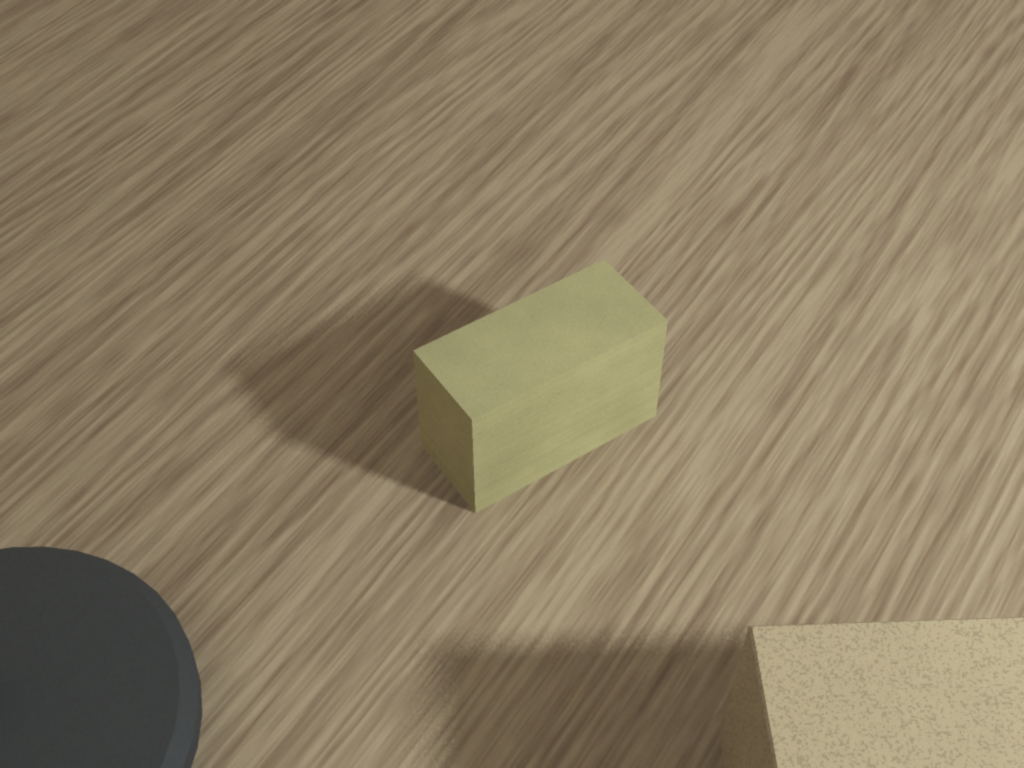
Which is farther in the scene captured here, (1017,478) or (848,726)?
(1017,478)

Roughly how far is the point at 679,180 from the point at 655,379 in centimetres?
15.1

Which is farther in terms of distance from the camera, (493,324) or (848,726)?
(493,324)

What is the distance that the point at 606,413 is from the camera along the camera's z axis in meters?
0.508

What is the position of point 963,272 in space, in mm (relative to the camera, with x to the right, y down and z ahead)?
(200, -49, 586)

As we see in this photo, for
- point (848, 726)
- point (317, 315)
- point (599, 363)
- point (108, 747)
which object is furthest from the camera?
point (317, 315)

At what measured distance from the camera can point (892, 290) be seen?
1.899 feet

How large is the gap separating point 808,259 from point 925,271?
0.051 meters

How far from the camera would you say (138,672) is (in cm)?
43.6

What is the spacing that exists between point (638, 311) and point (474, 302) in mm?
103

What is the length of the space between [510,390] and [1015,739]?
19.8 cm

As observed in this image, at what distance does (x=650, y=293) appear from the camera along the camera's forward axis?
1.895 feet

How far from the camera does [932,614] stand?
0.470 meters

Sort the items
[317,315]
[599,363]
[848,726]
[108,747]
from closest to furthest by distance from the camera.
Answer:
[848,726] → [108,747] → [599,363] → [317,315]

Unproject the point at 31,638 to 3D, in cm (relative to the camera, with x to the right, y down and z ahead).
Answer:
(-16.1, 8.5, 44.4)

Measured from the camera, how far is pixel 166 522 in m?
0.497

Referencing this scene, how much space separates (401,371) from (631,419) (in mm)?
98

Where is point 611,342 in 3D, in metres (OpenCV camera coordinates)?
(0.036, -0.015, 0.483)

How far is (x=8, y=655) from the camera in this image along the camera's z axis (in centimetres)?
44.0

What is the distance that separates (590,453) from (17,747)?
0.230m

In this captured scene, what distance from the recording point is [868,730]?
36.2cm

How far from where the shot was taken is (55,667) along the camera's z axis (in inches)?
17.20

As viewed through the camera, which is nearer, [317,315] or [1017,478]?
[1017,478]
